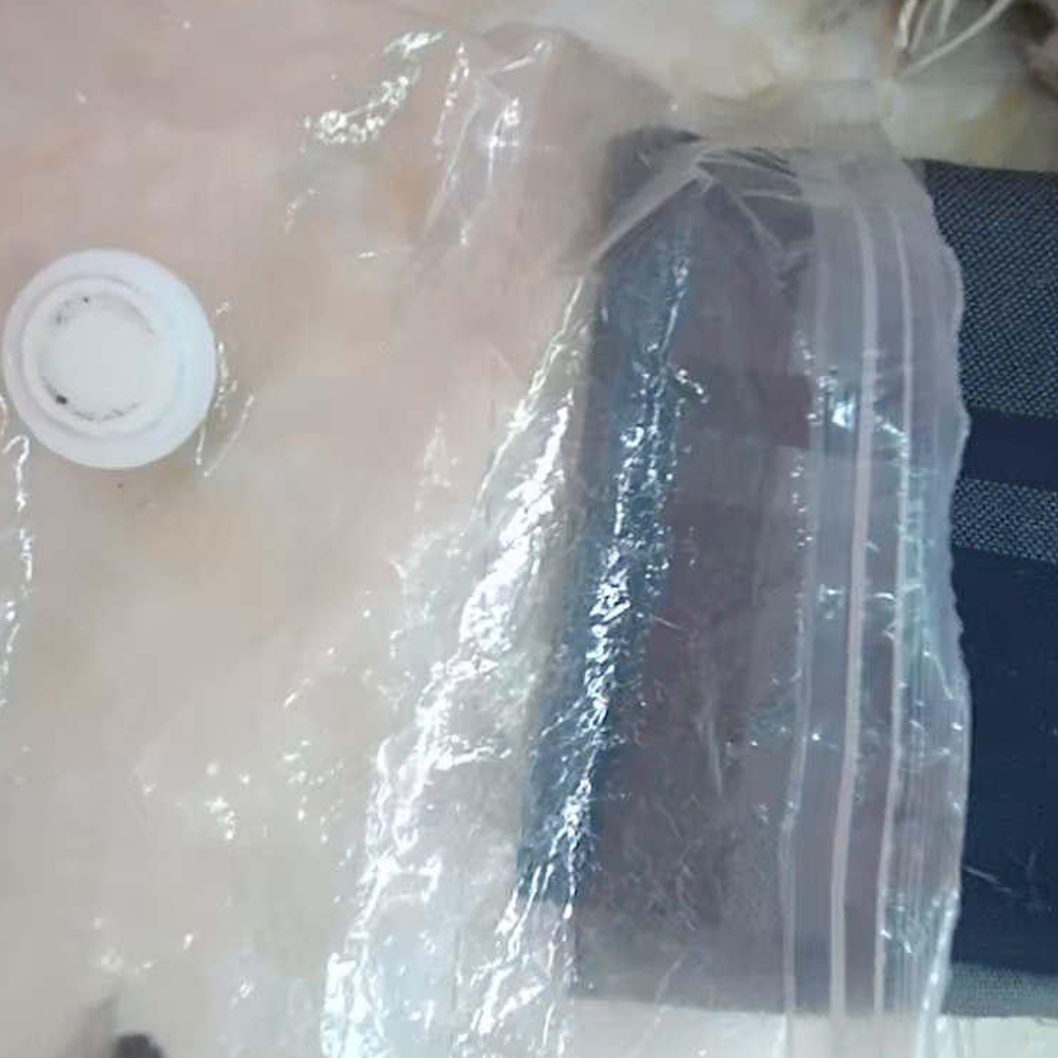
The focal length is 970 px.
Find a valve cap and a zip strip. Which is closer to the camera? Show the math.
Valve cap: at (108, 374), depth: about 27.0 cm
Zip strip: at (872, 583), depth: about 19.0 cm
Compare the depths: 19.0 < 27.0
Closer: zip strip
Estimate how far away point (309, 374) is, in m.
0.295
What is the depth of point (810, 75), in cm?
33.8
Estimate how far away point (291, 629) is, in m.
0.283
